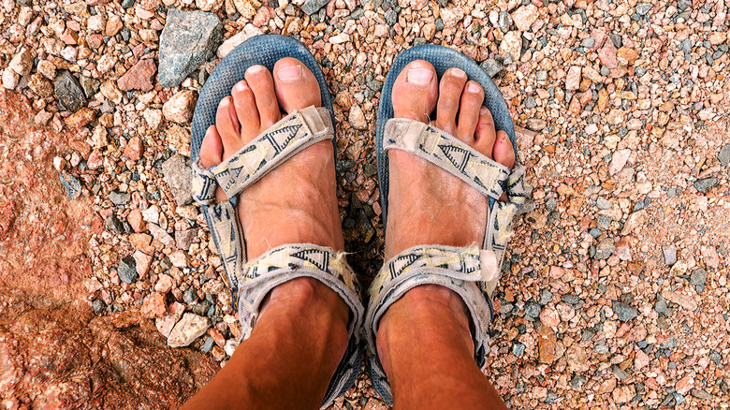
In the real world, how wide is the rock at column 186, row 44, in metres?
About 0.040 metres.

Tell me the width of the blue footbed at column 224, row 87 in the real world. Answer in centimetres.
About 10.6 centimetres.

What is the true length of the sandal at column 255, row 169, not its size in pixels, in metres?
About 0.263 metres.

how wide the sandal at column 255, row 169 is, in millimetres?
About 104 millimetres.

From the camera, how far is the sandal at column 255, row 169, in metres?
About 0.386 metres.

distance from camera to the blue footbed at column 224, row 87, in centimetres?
About 39.6 centimetres.

